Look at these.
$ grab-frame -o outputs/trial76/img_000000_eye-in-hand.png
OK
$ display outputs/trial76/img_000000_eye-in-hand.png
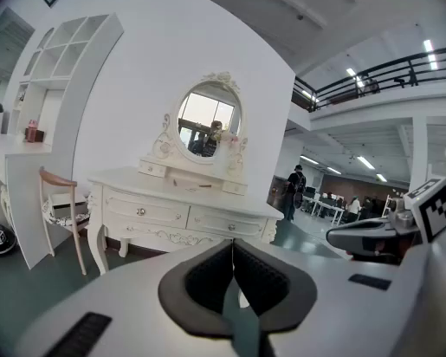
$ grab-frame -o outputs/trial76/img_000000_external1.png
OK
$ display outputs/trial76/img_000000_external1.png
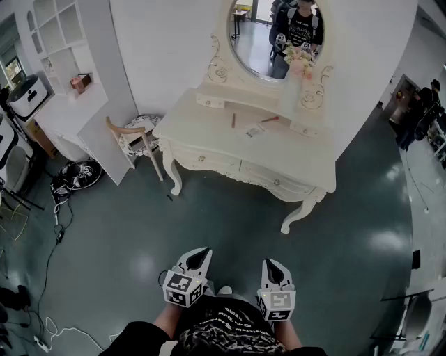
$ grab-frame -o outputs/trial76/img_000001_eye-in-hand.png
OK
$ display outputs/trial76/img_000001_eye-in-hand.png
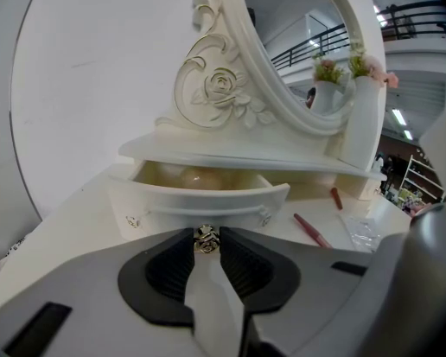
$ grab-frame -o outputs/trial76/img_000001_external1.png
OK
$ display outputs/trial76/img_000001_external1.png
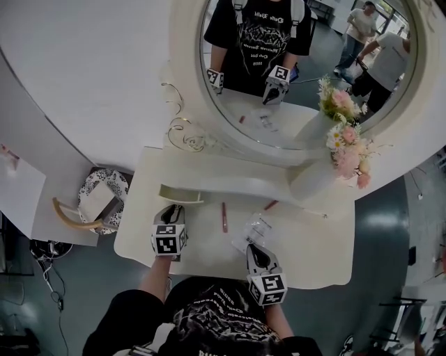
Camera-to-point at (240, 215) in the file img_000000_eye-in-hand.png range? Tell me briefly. Looks like 0.594 m.
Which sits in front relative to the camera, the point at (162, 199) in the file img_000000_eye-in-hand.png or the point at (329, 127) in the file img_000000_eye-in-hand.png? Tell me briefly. The point at (162, 199) in the file img_000000_eye-in-hand.png is nearer.
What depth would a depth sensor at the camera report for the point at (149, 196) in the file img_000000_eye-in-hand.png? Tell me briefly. 0.502 m or so.
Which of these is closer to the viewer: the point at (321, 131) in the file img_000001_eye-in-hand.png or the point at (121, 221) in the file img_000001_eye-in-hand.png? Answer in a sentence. The nearer one is the point at (121, 221) in the file img_000001_eye-in-hand.png.
